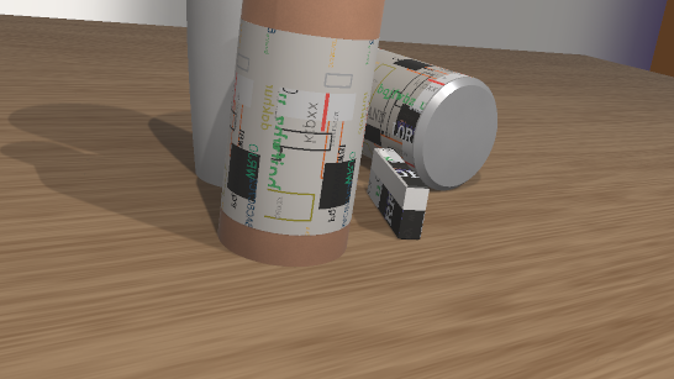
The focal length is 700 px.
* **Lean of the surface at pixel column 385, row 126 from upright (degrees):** 1
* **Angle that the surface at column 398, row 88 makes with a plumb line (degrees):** 38
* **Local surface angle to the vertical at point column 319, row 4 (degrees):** 0
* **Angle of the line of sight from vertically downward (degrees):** 71
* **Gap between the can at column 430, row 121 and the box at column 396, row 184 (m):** 0.011
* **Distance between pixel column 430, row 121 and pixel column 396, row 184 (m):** 0.063
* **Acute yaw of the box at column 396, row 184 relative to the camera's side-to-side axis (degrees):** 78
